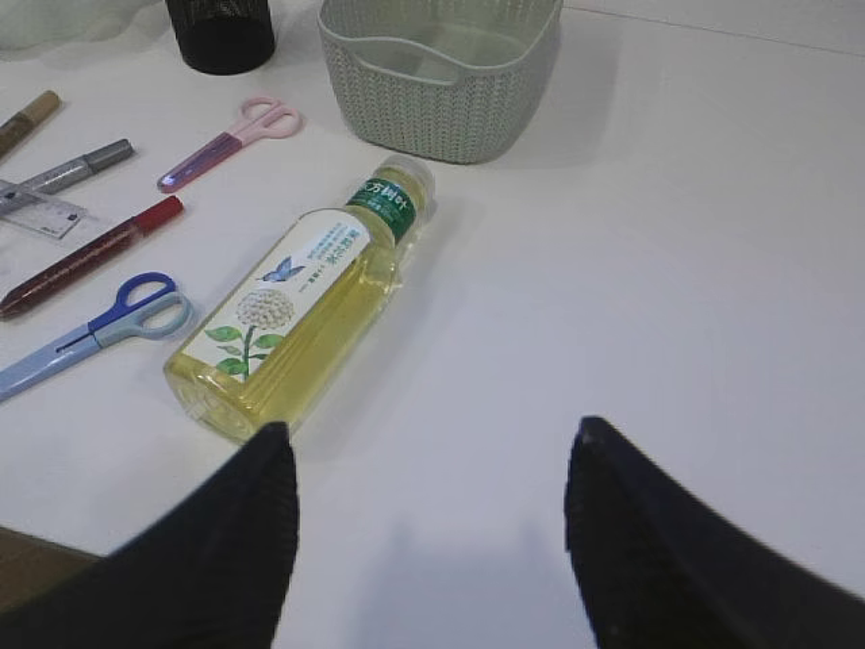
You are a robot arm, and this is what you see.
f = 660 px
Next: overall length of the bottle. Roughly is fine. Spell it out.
Two hundred four millimetres
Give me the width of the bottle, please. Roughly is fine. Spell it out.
Seventy-one millimetres
